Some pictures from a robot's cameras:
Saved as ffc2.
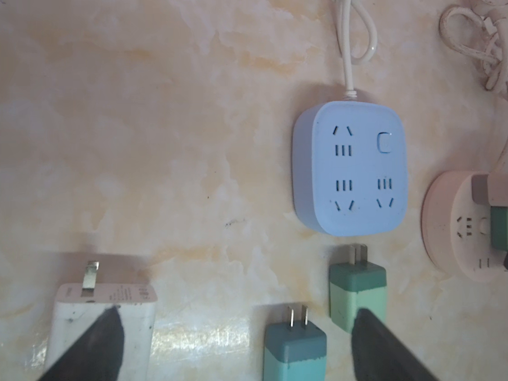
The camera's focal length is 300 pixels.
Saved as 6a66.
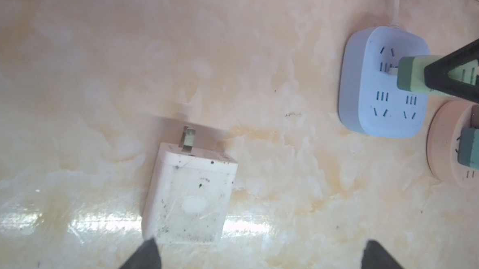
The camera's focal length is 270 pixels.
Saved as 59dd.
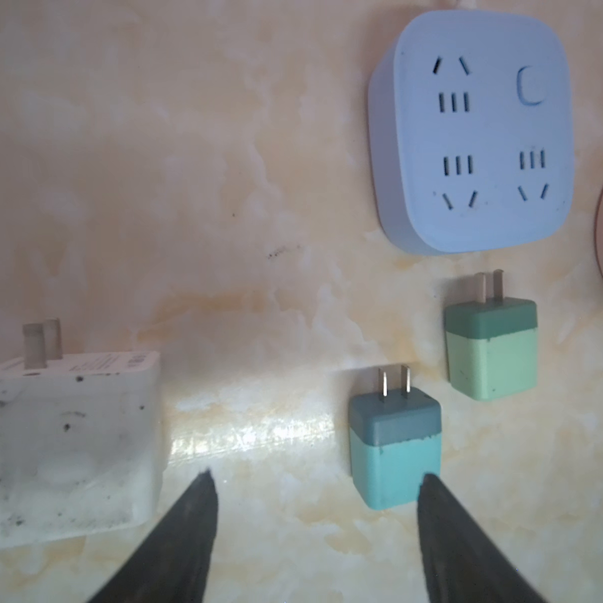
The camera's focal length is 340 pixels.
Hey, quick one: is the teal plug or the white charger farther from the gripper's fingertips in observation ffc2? teal plug
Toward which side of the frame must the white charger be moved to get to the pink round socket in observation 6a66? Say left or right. right
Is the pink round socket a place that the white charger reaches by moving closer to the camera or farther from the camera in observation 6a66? farther
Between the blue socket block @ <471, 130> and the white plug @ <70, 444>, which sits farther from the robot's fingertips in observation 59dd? blue socket block
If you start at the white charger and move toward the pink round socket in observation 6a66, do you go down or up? up
